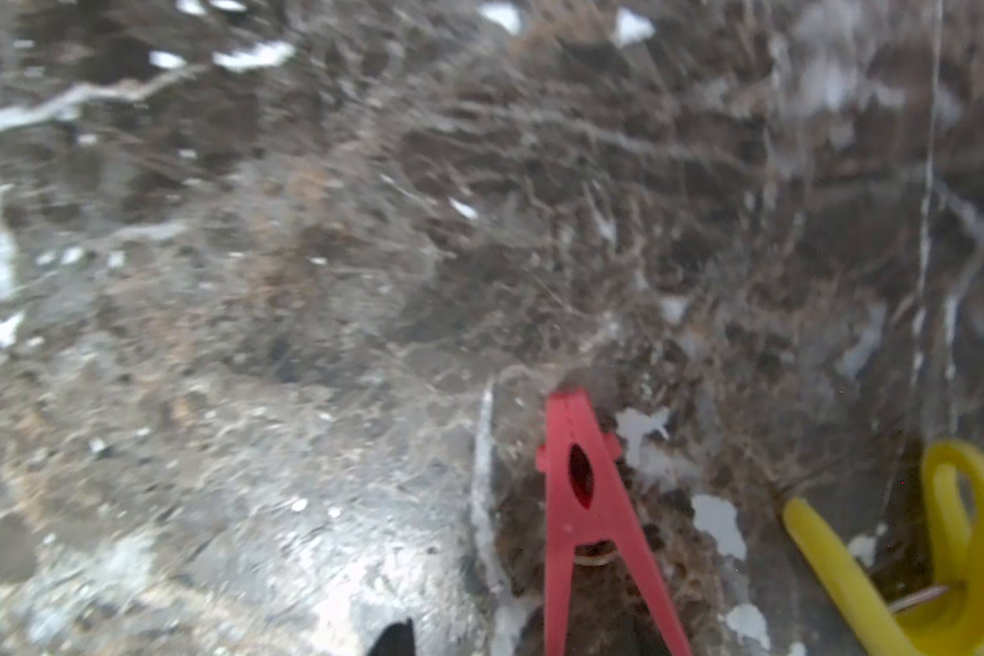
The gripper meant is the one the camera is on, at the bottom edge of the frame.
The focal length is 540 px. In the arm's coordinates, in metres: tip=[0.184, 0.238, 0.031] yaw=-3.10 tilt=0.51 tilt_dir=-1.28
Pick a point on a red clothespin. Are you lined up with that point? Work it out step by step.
Red clothespin: at (575, 502)
Going straight down, the gripper lands at: (529, 582)
Error right in the image: about 0.010 m
Error up in the image: about 0.020 m
Image right, in the arm's axes = (cos(yaw), sin(yaw)) = (cos(-3.10), sin(-3.10)) = (-0.999, -0.042)
Image up, in the arm's axes = (-sin(yaw), cos(yaw)) = (0.042, -0.999)
Move = error right * image right + error up * image up = 0.010 * (-0.999, -0.042) + 0.020 * (0.042, -0.999) = (-0.009, -0.020) m
New position = tip + move = (0.184, 0.238) + (-0.009, -0.020) = (0.175, 0.218) m
Distance to move = sqrt((-0.009)^2 + (-0.020)^2) = 0.022 m
Lined up (within 0.02 m)? 0.022 >= 0.02, so no
